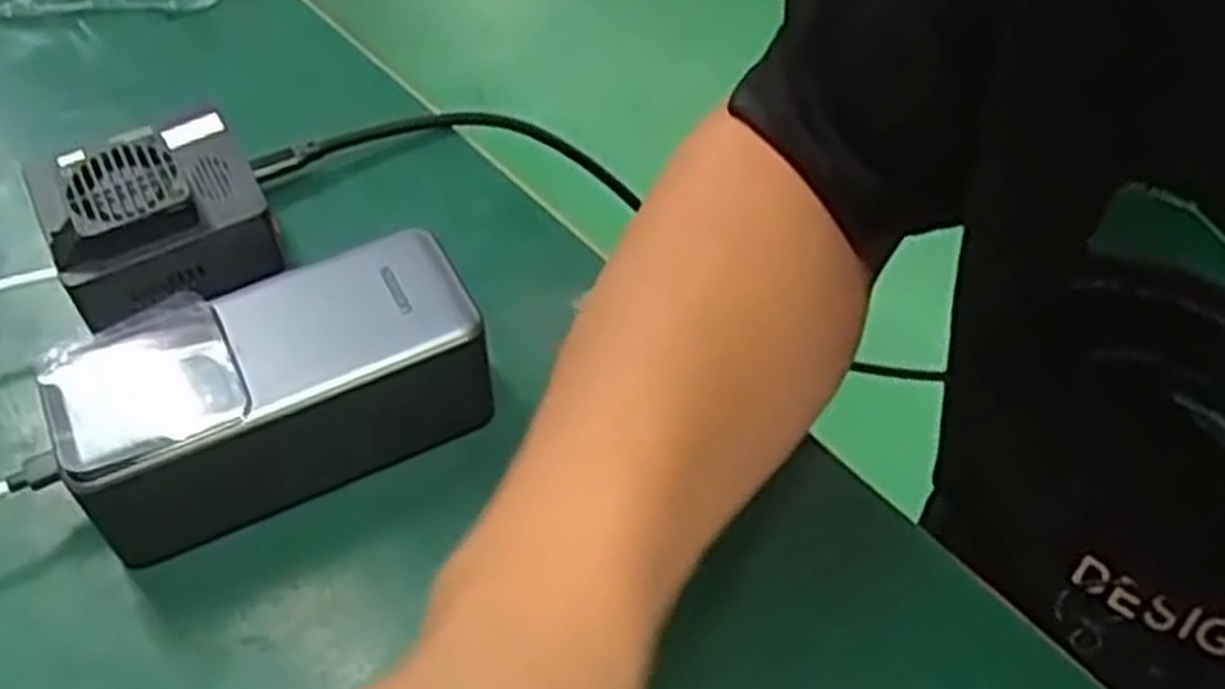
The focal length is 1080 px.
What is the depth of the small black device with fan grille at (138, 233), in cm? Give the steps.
Opposite edges: (51, 256), (261, 187)
Real span ≈ 8.3 cm
Span in the image = √((261 − 51)² + (256 − 187)²) = 221 px
Depth = focal length × real span ÷ span in the image = 1080 × 8.3 ÷ 221 = 40.6 cm
